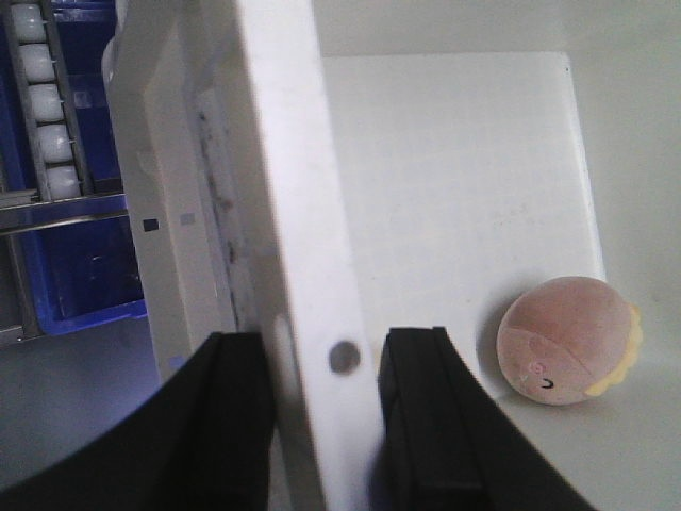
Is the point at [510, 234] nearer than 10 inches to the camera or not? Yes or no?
No.

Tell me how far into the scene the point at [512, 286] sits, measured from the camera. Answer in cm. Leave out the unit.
39.5

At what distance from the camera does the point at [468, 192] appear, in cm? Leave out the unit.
38.7

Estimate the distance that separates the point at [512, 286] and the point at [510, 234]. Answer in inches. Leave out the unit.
1.6

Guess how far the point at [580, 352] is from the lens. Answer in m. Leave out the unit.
0.313

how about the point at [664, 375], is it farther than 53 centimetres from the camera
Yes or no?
No.

